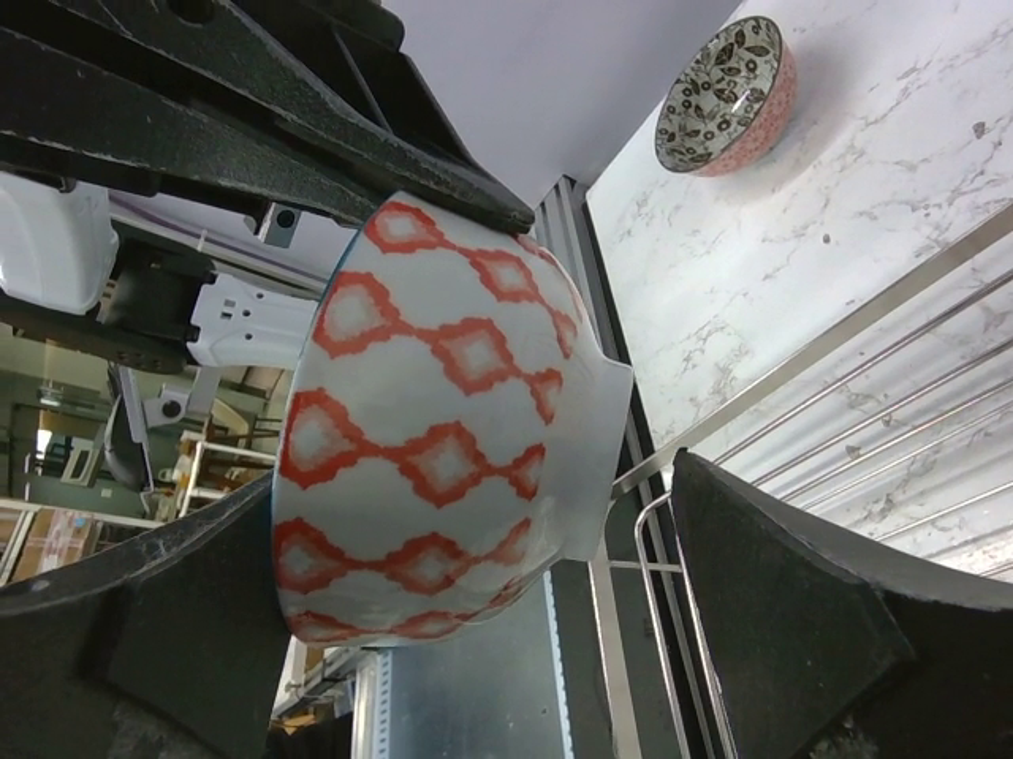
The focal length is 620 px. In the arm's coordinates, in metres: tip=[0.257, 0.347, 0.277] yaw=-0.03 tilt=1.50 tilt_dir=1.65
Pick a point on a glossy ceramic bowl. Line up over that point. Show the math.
Glossy ceramic bowl: at (455, 422)
Where the gripper would land: (986, 604)
Error right in the picture ≈ 0.027 m, after correcting for the viewing angle (in raw pixels, the point is left of the landing spot)
Error up in the picture ≈ -0.009 m, after correcting for the viewing angle (in raw pixels, the point is above the landing spot)
Picture right, in the arm's axes = (cos(yaw), sin(yaw)) = (cos(-0.03), sin(-0.03)) = (1.000, -0.030)
Picture up, in the arm's axes = (-sin(yaw), cos(yaw)) = (0.030, 1.000)
Move = error right × picture right + error up × picture up = 0.027 × (1.000, -0.030) + (-0.009) × (0.030, 1.000) = (0.027, -0.010) m
New position = tip + move = (0.257, 0.347) + (0.027, -0.010) = (0.284, 0.337) m
Distance to move = √(0.027² + (-0.010)²) = 0.029 m
Lined up before the move (within 0.02 m)? 0.029 ≥ 0.02, so no
